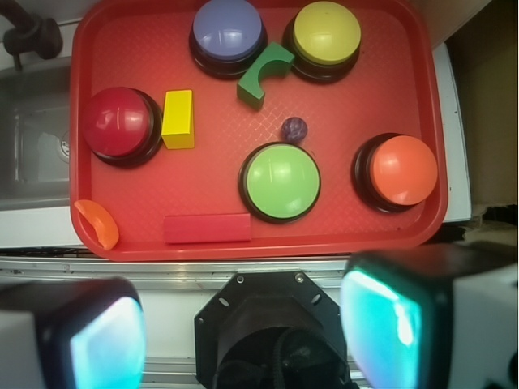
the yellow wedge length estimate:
62 millimetres
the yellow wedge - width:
32 millimetres
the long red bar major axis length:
90 millimetres
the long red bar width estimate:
28 millimetres
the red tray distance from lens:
293 millimetres
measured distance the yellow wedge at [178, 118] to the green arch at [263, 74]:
102 millimetres
